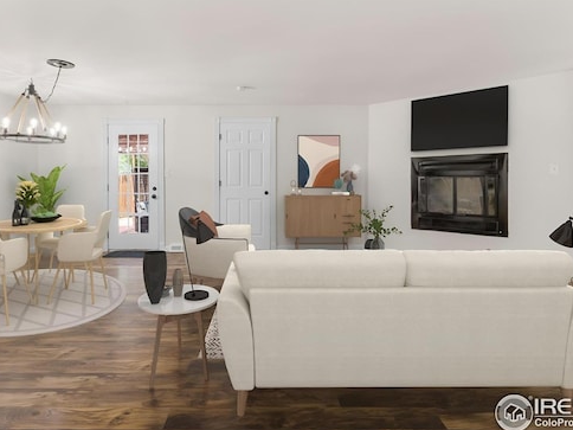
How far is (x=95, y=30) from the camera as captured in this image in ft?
10.1

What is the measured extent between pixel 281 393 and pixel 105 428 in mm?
911

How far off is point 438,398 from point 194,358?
1504 millimetres

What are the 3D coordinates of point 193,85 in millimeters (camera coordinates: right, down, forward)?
(-1221, -1691, 4927)

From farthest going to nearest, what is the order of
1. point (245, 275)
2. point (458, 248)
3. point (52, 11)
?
1. point (458, 248)
2. point (52, 11)
3. point (245, 275)

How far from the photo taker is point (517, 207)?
5.09 m

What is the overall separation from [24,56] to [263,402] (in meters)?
3.91

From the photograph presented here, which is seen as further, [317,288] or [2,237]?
[2,237]

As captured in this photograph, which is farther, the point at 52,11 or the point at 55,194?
the point at 55,194

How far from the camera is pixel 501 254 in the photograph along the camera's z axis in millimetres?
2016

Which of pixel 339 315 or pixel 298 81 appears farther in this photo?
pixel 298 81

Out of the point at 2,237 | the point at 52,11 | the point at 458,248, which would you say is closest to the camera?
the point at 52,11

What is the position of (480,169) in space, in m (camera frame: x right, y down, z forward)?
(2.57, -0.61, 5.32)

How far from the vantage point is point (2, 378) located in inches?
89.9

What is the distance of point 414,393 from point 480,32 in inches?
116

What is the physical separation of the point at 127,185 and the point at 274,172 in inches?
96.4

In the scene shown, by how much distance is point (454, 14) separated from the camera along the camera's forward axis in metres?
3.01

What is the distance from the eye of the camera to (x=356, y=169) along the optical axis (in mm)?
6300

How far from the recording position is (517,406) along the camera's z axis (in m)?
2.12

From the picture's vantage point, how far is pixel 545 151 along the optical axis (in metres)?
4.81

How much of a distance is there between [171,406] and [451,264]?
1627 mm

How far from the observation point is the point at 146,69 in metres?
4.19

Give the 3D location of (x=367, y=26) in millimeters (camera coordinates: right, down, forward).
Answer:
(662, -1552, 3176)
